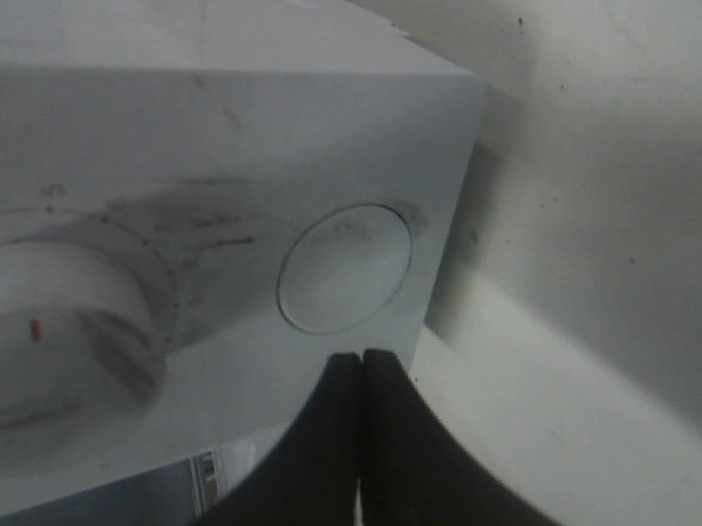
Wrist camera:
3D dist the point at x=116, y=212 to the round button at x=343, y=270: 55mm.
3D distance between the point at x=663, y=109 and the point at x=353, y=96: 62mm.
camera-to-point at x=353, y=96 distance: 120mm.
